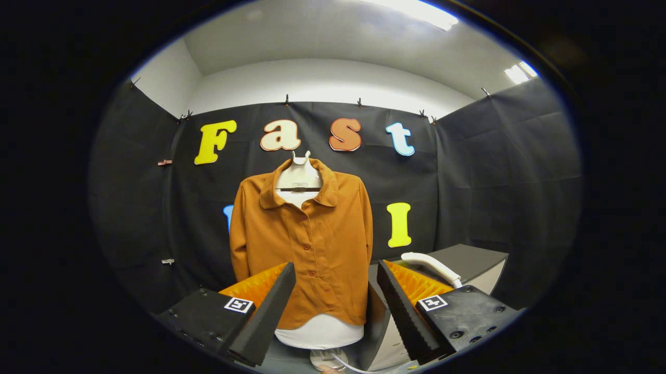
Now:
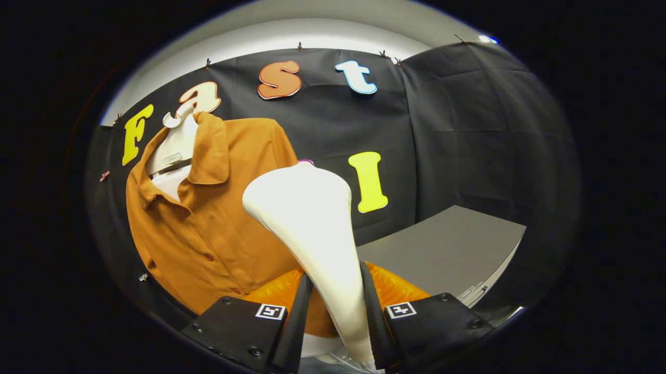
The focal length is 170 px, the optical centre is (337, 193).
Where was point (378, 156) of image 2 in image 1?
[408, 206]
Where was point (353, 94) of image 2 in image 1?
[396, 155]
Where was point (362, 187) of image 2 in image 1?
[393, 228]
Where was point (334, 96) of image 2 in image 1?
[383, 155]
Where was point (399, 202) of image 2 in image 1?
[420, 243]
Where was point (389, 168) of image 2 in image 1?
[415, 216]
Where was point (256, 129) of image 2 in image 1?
[351, 181]
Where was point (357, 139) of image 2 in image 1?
[395, 192]
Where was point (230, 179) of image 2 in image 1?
[337, 205]
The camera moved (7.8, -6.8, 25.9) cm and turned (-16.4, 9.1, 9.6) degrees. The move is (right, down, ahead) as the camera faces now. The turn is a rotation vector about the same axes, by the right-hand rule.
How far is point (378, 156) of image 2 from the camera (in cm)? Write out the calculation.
Match in image 1: (408, 206)
Lens distortion: too large to triangulate
Depth ≈ 81.4 cm
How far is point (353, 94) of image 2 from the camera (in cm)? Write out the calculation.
Match in image 1: (396, 155)
Lens distortion: too large to triangulate
Depth ≈ 70.7 cm
